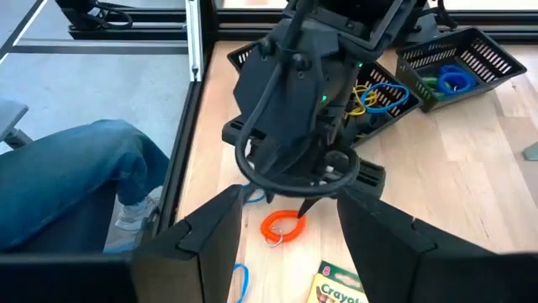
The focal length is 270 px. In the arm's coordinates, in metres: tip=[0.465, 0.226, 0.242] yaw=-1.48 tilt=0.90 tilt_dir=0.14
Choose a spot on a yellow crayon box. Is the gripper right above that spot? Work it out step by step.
Yellow crayon box: pixel (337, 285)
Spot straight below the gripper: (290, 274)
Gap right in the picture ≈ 0.053 m
Gap up in the picture ≈ -0.013 m
Picture right, in the arm's axes = (cos(yaw), sin(yaw)) = (cos(-1.48), sin(-1.48)) = (0.091, -0.996)
Picture up, in the arm's axes = (-sin(yaw), cos(yaw)) = (0.996, 0.091)
Move = gap right × picture right + gap up × picture up = 0.053 × (0.091, -0.996) + (-0.013) × (0.996, 0.091) = (-0.008, -0.054) m
Goal = tip + move = (0.465, 0.226) + (-0.008, -0.054) = (0.457, 0.172) m
Length of the move = √((-0.008)² + (-0.054)²) = 0.055 m
Lined up (within 0.02 m)? 0.055 ≥ 0.02, so no
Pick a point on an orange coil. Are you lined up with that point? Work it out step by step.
Orange coil: pixel (279, 215)
Spot straight below the gripper: (290, 274)
Gap right in the picture ≈ -0.012 m
Gap up in the picture ≈ 0.071 m
Picture right, in the arm's axes = (cos(yaw), sin(yaw)) = (cos(-1.48), sin(-1.48)) = (0.091, -0.996)
Picture up, in the arm's axes = (-sin(yaw), cos(yaw)) = (0.996, 0.091)
Move = gap right × picture right + gap up × picture up = -0.012 × (0.091, -0.996) + 0.071 × (0.996, 0.091) = (0.070, 0.018) m
Goal = tip + move = (0.465, 0.226) + (0.070, 0.018) = (0.535, 0.244) m
Length of the move = √(0.070² + 0.018²) = 0.072 m
Lined up (within 0.02 m)? 0.072 ≥ 0.02, so no
